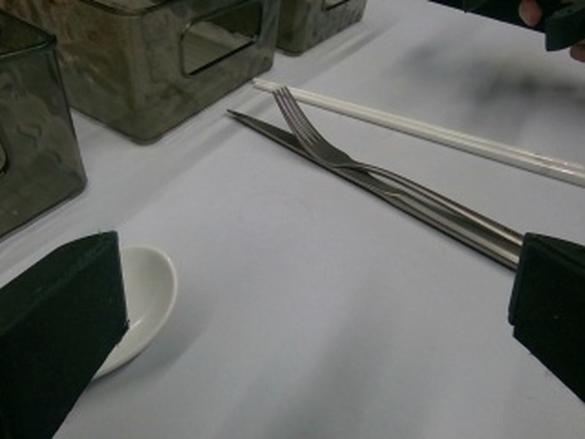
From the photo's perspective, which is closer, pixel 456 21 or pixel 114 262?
pixel 114 262

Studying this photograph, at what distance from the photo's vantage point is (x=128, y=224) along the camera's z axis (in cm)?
19.4

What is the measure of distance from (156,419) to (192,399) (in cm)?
1.4

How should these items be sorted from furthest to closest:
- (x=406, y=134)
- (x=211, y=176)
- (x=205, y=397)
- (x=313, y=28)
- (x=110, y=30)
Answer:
(x=313, y=28)
(x=406, y=134)
(x=211, y=176)
(x=110, y=30)
(x=205, y=397)

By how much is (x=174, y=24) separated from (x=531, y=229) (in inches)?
9.15

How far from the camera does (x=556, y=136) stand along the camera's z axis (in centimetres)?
31.9

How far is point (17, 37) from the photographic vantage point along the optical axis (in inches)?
6.60

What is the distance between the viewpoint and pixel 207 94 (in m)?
0.264

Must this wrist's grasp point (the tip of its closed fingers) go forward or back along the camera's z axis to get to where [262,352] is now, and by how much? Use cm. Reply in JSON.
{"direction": "forward", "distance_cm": 4.6}

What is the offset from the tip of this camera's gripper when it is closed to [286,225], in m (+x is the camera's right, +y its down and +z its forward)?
(-0.010, -0.004, 0.096)

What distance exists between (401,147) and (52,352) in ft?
0.835

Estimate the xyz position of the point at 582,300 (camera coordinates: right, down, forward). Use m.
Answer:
(0.051, 0.014, 0.071)

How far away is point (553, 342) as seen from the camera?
7.8cm

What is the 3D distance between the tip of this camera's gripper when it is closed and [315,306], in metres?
0.072

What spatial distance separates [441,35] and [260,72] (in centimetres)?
24.1

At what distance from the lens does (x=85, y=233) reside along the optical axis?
0.187 meters

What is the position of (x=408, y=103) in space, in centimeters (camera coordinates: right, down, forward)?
(9.3, -9.3, 32.1)

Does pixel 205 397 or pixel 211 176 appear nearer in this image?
pixel 205 397

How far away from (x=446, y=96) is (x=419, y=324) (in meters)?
0.233

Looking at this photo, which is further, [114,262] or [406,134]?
[406,134]

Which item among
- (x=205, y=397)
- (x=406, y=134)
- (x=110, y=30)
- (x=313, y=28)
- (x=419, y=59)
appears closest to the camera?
(x=205, y=397)

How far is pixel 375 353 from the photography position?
0.167 m

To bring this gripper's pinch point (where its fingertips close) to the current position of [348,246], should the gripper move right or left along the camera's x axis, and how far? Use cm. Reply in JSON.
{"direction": "right", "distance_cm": 2.2}

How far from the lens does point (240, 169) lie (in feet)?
0.773

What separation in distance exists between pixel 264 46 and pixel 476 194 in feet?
0.608

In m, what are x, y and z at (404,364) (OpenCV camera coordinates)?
(0.047, 0.061, 0.166)

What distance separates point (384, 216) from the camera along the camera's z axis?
0.226 m
